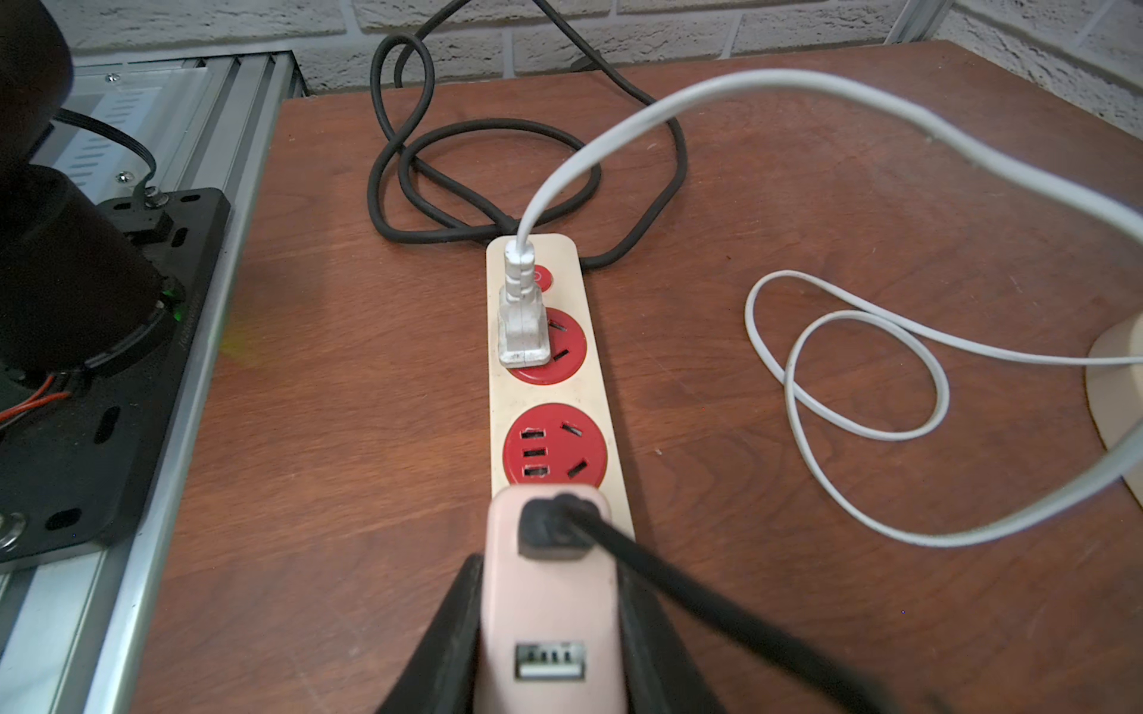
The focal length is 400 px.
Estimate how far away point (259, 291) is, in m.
0.211
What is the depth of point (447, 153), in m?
0.280
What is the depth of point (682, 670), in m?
0.063
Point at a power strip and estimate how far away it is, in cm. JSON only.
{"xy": [549, 447], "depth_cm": 15.0}
